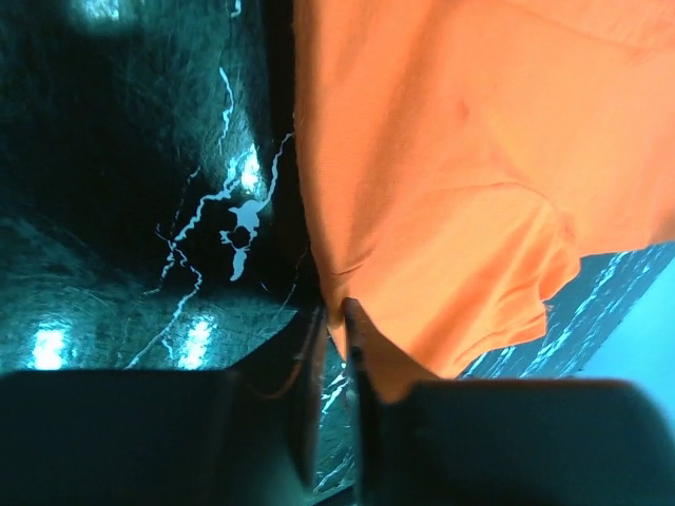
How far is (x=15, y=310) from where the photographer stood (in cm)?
9.1

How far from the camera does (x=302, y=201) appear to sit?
122mm

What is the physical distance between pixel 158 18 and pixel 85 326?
0.244 ft

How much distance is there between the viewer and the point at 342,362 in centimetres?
8.8

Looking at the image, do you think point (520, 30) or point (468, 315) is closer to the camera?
point (520, 30)

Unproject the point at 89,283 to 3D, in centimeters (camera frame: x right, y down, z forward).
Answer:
(-6.0, 0.6, 9.7)

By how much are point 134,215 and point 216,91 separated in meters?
0.034

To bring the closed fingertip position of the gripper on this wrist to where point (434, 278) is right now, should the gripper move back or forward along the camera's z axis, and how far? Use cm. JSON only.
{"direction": "forward", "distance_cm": 4.2}

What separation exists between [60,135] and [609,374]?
31.17 inches

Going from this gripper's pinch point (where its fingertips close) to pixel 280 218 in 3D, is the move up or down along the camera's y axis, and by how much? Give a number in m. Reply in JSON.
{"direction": "up", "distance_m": 0.030}

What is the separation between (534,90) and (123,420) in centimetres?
17.4

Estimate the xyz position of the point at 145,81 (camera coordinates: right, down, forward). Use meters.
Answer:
(-0.039, -0.035, 0.081)

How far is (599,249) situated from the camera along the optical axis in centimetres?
31.7

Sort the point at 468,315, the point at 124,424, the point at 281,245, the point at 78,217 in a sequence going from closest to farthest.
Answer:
the point at 124,424
the point at 78,217
the point at 281,245
the point at 468,315

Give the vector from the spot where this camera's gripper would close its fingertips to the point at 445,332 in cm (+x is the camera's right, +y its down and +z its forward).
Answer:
(6.1, 2.3, 7.8)

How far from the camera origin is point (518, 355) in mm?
365

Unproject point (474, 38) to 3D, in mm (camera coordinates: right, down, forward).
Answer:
(42, -67, 126)

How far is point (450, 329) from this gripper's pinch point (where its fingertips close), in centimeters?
10.3

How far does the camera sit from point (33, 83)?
71 millimetres

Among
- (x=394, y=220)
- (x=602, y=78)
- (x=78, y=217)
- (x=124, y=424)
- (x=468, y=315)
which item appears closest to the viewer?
(x=124, y=424)

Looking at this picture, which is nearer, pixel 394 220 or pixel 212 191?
pixel 212 191

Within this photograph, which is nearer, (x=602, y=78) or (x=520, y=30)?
(x=520, y=30)

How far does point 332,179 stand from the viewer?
0.401 ft

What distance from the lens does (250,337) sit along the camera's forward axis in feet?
0.467

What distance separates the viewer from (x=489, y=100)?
0.146 metres

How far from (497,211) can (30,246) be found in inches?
6.77

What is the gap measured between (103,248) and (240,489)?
0.275 feet
